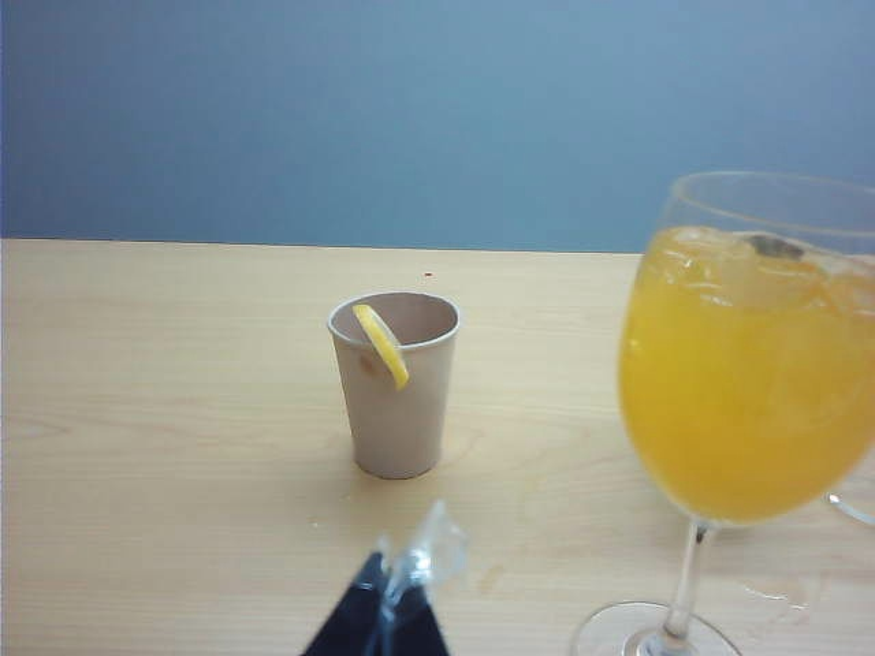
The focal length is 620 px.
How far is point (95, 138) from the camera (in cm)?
68.3
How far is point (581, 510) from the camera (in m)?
0.343
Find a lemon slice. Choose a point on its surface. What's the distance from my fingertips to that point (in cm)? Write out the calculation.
Where the fingertips would meet: at (388, 578), depth ≈ 9.5 cm
Lemon slice: at (384, 340), depth ≈ 28.8 cm
Forward = object depth - fingertip depth = 28.8 - 9.5 = 19.3 cm
Right of the fingertips ≈ -2.1 cm
Down from the fingertips ≈ -3.3 cm
Distance = √(forward² + right² + down²) = √(19.3² + (-2.1)² + (-3.3)²) = 19.7 cm
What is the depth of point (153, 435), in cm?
39.8
